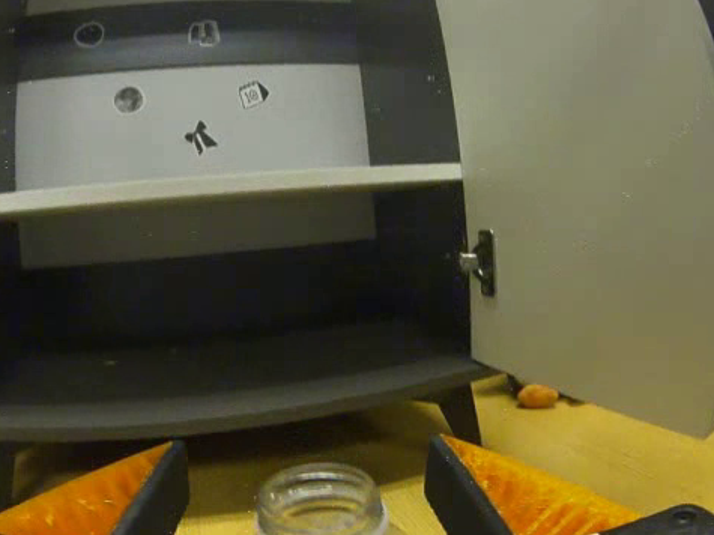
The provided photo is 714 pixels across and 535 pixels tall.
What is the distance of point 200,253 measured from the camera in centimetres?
58.6

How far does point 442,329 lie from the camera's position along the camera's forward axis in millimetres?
496

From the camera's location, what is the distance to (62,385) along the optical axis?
1.296 ft

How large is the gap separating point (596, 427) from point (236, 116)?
2.066 ft

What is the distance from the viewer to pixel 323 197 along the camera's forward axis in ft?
2.060

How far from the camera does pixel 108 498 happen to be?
0.104m

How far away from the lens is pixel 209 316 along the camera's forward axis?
0.606 m

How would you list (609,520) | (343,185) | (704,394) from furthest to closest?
(343,185), (704,394), (609,520)

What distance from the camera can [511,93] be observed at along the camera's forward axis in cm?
33.5

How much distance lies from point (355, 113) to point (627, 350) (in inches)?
20.31

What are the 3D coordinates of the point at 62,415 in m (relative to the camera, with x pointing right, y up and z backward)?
(-0.239, -0.144, -0.332)

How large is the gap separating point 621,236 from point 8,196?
0.414m

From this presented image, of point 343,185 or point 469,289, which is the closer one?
point 343,185

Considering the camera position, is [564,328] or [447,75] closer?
[564,328]

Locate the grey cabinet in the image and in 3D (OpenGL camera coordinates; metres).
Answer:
(203, 140), at (-0.196, 0.184, -0.583)

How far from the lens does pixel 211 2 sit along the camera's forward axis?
0.546 metres

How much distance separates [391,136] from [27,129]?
468mm

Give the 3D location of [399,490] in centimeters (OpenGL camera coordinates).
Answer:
(4.4, -24.4, -42.3)
